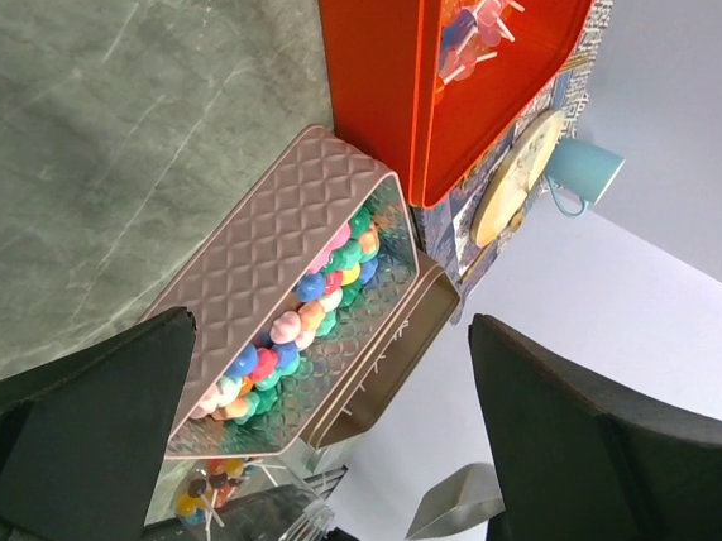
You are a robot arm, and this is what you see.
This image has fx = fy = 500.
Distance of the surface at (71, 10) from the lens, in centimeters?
About 13.3 centimeters
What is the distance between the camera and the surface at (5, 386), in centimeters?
About 8.4 centimeters
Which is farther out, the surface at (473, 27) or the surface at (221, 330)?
The surface at (473, 27)
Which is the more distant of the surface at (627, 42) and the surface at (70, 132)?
The surface at (627, 42)
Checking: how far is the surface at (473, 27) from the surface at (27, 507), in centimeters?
About 31.8 centimeters
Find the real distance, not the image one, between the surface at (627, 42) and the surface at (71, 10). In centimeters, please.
About 72.0 centimeters
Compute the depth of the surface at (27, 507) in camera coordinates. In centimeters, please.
About 7.3 centimeters
